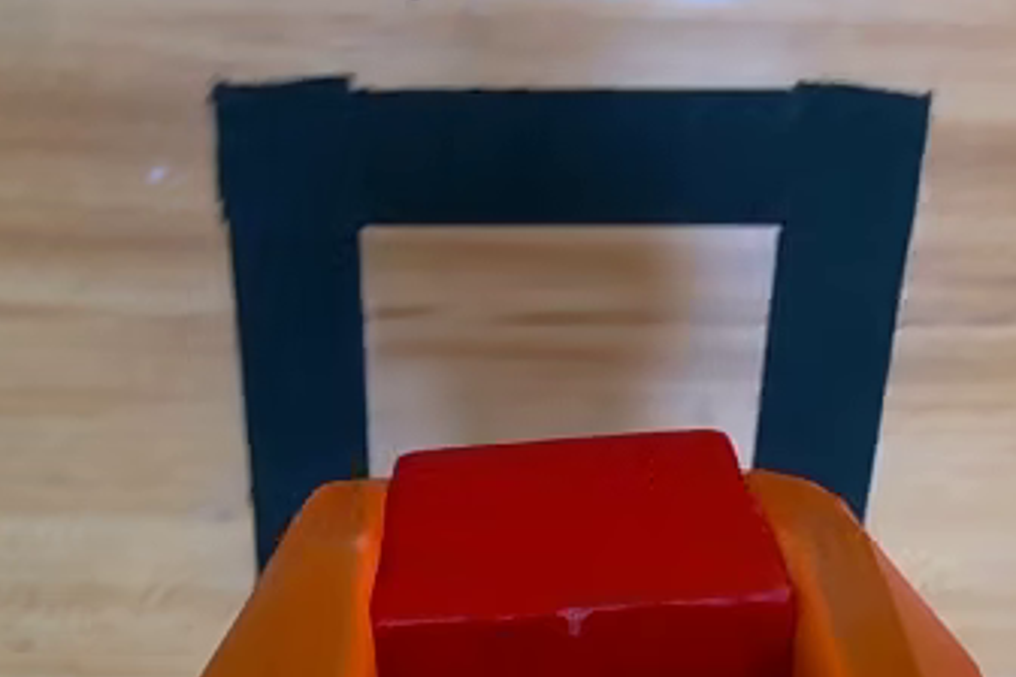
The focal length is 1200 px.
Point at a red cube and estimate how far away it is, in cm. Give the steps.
Pixel: (573, 602)
Endpoints: (373, 637), (796, 627)
Span in the image = sqrt((796 - 373)^2 + (637 - 627)^2) = 423 px
Physical span ≈ 4.0 cm
Depth = focal length * physical span / span in the image = 1200 * 4.0 / 423 = 11.3 cm
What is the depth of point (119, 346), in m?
0.185
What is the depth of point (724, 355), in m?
0.185
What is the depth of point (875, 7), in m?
0.164
